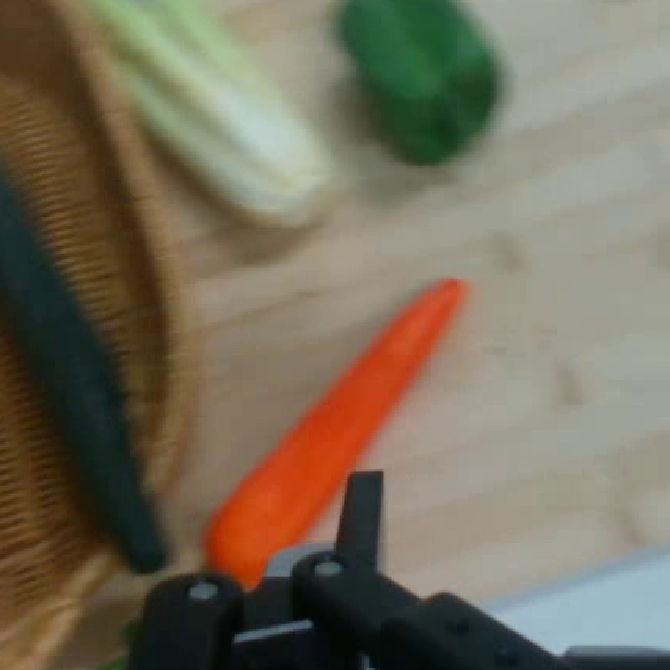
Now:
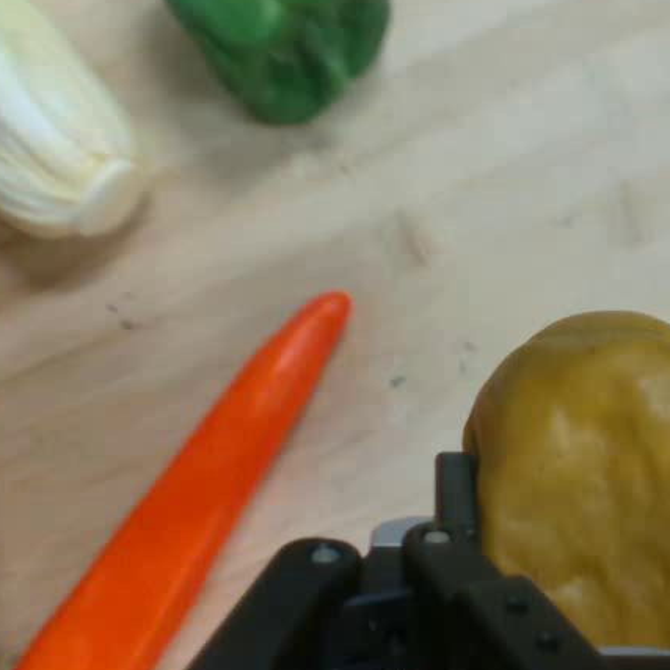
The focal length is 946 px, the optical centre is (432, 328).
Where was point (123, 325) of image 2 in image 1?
[303, 293]
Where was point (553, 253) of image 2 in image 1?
[610, 270]
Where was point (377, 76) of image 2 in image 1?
[494, 135]
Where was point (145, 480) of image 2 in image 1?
[308, 401]
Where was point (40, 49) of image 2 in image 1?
[273, 100]
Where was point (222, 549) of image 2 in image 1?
[359, 453]
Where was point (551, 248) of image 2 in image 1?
[609, 267]
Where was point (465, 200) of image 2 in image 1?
[550, 228]
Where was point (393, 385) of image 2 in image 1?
[489, 353]
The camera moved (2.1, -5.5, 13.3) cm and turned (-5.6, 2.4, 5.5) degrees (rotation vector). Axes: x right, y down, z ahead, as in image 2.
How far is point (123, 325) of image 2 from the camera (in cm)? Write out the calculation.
Match in image 1: (303, 293)
Lens distortion: small
Corrected for the turn = (303, 293) rotated by (5.6, -2.4, -5.5) degrees = (254, 214)
Shift in x = 254 - 123 = 131 px
Pixels from centre = 254 - 432 = -178 px
Depth = (focal length * move right - pixels from centre * move ahead) / shift = (946 * 2.1 - (-178) * 13.3) / 131 = (1986.6 - (-2367.4)) / 131 = 4354 / 131 = 33.2 cm
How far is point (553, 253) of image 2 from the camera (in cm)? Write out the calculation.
Match in image 1: (610, 270)
Lens distortion: small
Corrected for the turn = (610, 270) rotated by (5.6, -2.4, -5.5) degrees = (560, 162)
Shift in y = 162 - 253 = -91 px
Pixels from centre = 162 - 328 = -166 px
Depth = (focal length * move down - pixels from centre * move ahead) / shift = (946 * (-5.5) - (-166) * 13.3) / (-91) = (-5203 - (-2207.8)) / (-91) = -2995.2 / (-91) = 32.9 cm
